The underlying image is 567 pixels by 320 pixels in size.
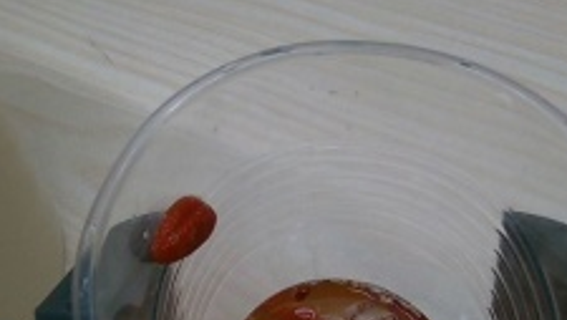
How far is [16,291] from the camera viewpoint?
143 mm

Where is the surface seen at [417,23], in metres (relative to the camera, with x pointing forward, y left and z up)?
(0.242, -0.058, 0.058)

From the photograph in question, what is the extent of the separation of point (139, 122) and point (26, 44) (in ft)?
0.259

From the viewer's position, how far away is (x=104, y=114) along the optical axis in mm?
217

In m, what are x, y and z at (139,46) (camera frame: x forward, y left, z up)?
(0.243, 0.062, 0.049)

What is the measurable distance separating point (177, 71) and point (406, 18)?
0.333ft

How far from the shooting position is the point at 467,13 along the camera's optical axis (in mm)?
245

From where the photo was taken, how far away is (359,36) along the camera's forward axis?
238 mm

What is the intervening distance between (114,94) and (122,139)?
2.6cm

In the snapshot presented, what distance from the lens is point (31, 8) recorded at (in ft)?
0.874

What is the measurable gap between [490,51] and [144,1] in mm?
157

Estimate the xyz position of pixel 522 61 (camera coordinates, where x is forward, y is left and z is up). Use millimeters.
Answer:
(223, -96, 39)

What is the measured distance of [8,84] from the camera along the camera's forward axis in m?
0.233

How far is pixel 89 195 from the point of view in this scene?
0.628ft

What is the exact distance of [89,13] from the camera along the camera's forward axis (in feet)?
0.858

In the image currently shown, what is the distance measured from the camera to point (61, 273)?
17.3 cm
